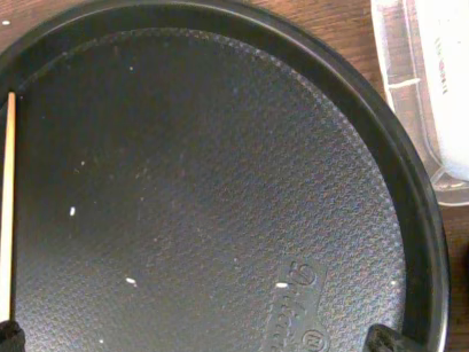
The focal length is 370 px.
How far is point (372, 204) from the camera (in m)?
0.214
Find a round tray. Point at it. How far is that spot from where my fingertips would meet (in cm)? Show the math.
Where the fingertips would meet: at (191, 342), depth ≈ 9.5 cm
Round tray: at (229, 236), depth ≈ 23.9 cm
Ahead = object depth - fingertip depth = 23.9 - 9.5 = 14.4 cm
Right of the fingertips ≈ 2.5 cm
Down from the fingertips ≈ -1.5 cm
Straight-line distance = √(ahead² + right² + down²) = √(14.4² + 2.5² + (-1.5)²) = 14.7 cm
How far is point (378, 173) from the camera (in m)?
0.211
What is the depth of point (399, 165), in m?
0.197
